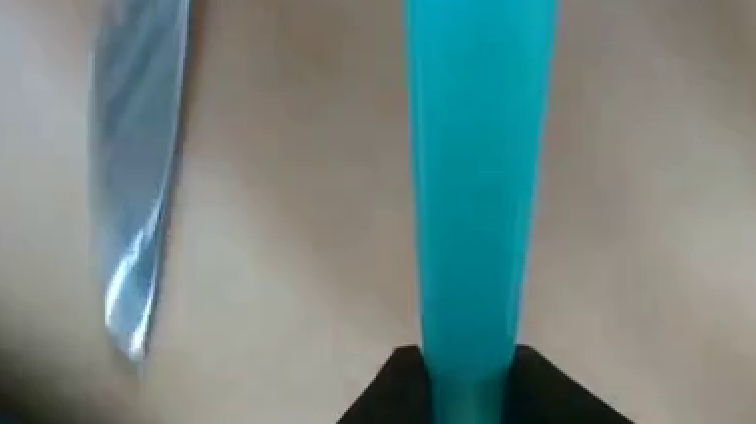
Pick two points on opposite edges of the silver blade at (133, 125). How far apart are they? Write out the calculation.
True size ≈ 1.9 cm
Opposite edges: (91, 120), (181, 131)
Size in pixels = sqrt((181 - 91)^2 + (131 - 120)^2) = 91 px
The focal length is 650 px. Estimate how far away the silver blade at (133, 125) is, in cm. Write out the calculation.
Depth = focal length * true size / size in pixels = 650 * 1.9 / 91 = 13.6 cm
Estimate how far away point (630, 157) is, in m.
0.129
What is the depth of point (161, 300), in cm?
15.8
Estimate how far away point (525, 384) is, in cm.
8.9
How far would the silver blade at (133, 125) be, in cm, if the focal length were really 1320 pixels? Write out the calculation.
Depth = focal length * true size / size in pixels = 1320 * 1.9 / 91 = 27.6 cm
